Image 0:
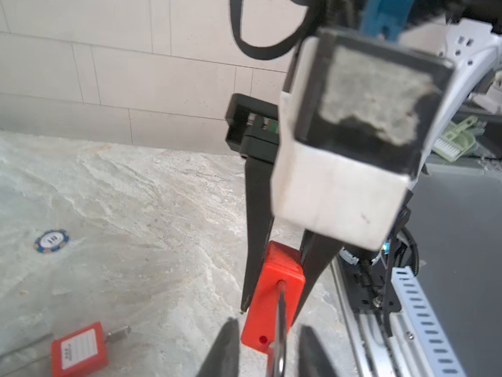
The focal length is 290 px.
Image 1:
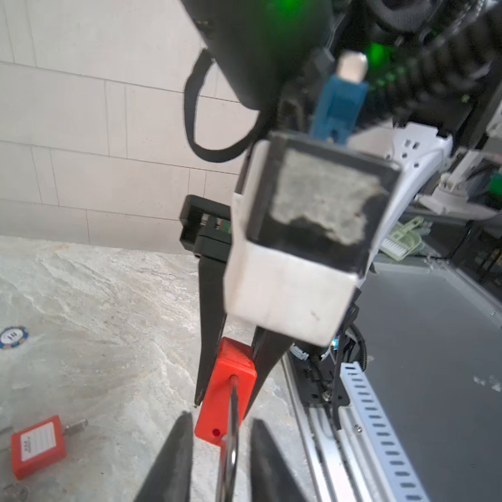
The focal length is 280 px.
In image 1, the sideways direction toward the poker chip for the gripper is left.
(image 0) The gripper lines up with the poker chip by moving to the left.
